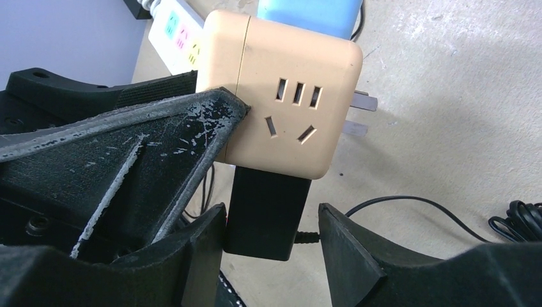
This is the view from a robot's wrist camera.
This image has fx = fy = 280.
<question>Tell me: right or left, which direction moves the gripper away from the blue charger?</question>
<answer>left</answer>
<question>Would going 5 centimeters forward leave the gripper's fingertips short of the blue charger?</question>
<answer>no</answer>
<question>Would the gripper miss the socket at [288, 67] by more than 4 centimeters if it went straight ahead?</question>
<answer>yes</answer>
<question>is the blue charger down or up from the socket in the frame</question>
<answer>up</answer>
